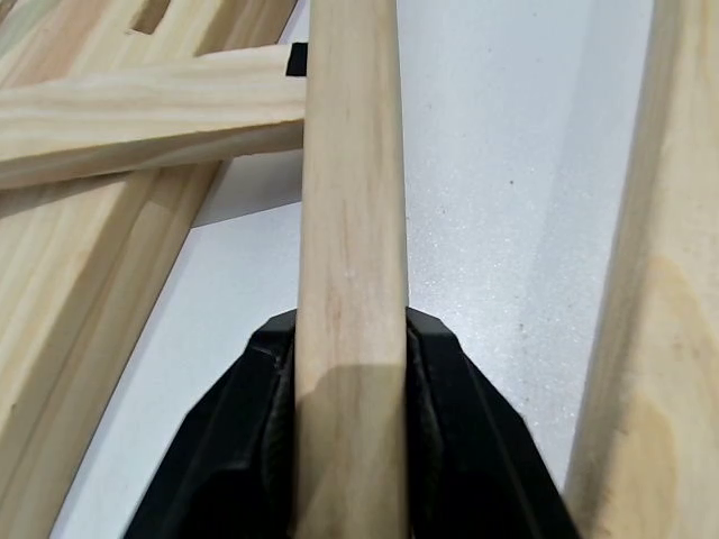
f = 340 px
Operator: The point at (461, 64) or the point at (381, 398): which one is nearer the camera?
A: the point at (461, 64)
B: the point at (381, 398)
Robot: B
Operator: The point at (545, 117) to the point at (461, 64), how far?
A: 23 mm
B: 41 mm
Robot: B
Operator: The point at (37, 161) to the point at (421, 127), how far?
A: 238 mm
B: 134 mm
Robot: B
